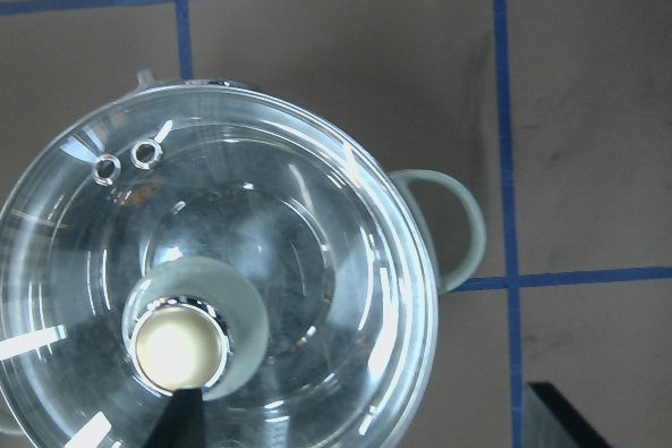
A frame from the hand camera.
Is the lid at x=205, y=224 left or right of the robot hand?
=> Left
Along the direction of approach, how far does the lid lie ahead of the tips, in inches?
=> 7.4 inches
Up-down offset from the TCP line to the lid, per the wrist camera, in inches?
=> Up 1.1 inches
